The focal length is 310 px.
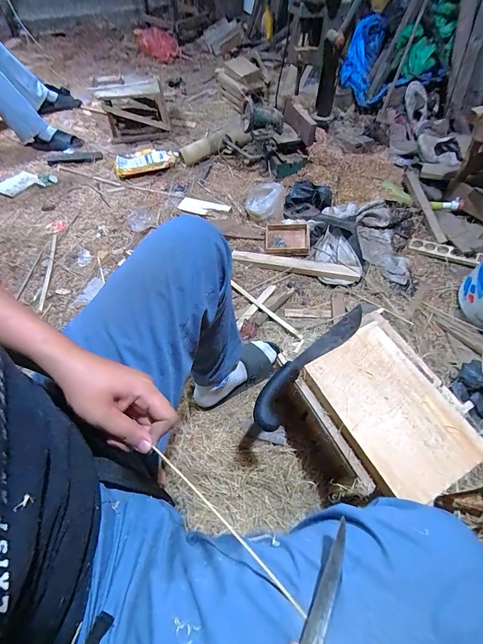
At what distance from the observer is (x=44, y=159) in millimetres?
1495

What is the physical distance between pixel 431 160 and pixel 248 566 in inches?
70.37

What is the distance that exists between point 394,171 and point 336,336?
1075 millimetres

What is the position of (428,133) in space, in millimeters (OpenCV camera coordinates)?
(896, -904, 1498)

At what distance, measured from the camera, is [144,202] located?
133.7 cm

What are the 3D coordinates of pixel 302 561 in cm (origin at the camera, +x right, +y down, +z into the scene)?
(5.5, 21.3, 27.8)

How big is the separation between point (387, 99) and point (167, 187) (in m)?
1.339

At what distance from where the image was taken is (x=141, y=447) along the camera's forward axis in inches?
13.03

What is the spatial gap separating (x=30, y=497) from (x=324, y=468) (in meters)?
0.621

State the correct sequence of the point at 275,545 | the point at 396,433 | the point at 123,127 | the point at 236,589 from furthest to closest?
the point at 123,127
the point at 396,433
the point at 275,545
the point at 236,589

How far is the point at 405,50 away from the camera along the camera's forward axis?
166.9 centimetres

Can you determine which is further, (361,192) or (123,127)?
(123,127)

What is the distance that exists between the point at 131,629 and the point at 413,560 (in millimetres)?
247

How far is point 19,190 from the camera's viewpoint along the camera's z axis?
4.506 ft

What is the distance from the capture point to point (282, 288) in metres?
1.085

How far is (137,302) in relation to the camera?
1.370 ft

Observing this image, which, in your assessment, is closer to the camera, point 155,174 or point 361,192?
point 361,192

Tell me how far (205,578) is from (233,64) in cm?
226.1

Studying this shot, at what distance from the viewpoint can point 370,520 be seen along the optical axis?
0.292 m

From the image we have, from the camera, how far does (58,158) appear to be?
1486 millimetres

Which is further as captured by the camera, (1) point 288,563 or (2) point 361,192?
(2) point 361,192

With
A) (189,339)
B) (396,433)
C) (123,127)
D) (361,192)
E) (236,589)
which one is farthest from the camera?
(123,127)

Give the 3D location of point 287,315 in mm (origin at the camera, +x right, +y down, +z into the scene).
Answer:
(153, -22, 1035)
